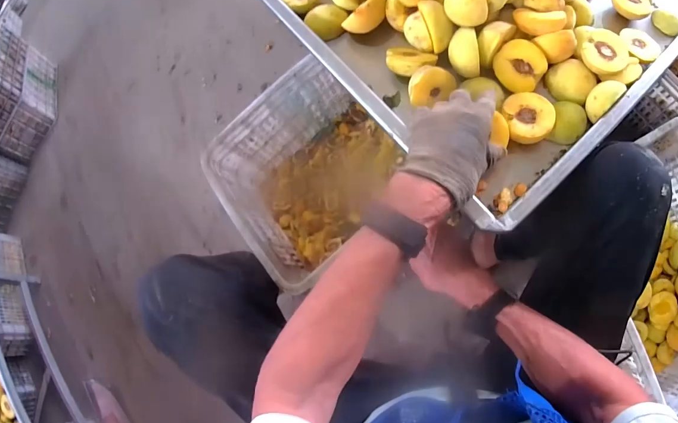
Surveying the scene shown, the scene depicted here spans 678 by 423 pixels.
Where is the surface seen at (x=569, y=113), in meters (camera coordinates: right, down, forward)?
(0.292, -0.129, 0.392)

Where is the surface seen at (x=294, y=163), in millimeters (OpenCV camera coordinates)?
(-115, -118, 908)

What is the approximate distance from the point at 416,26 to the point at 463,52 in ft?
0.25

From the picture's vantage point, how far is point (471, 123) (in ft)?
1.11

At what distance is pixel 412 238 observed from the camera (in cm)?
31.6

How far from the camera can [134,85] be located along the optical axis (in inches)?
48.92

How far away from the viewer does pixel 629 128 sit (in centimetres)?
72.9

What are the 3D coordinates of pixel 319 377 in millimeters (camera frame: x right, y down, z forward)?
(-24, 142, 295)

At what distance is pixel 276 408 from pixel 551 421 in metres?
0.23

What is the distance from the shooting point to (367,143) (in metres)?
0.89

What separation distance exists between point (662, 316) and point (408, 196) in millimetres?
678

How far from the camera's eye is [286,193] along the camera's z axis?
2.916 feet

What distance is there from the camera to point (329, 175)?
2.899 feet

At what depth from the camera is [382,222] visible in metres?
0.33

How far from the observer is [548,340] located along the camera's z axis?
13.14 inches

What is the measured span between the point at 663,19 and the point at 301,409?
0.77 m

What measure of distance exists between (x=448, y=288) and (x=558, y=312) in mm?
140
